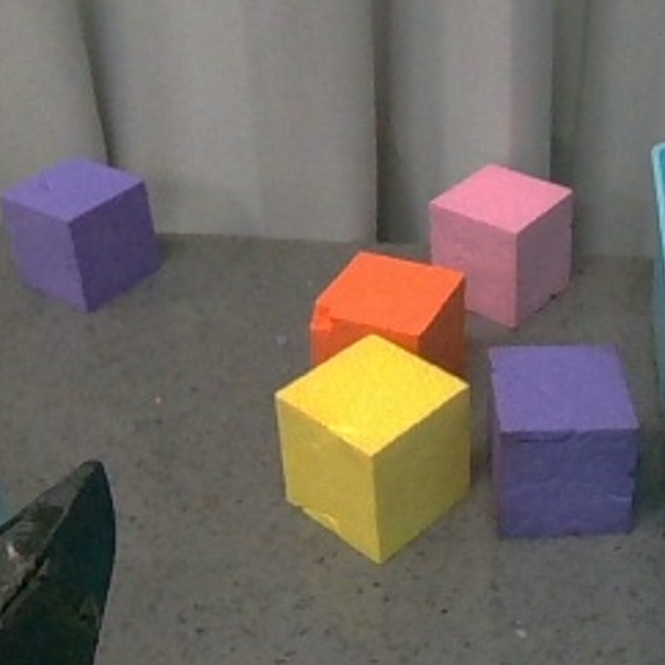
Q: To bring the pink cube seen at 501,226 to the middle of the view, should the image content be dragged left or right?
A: Left.
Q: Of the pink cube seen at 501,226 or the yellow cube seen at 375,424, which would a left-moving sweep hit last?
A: The yellow cube.
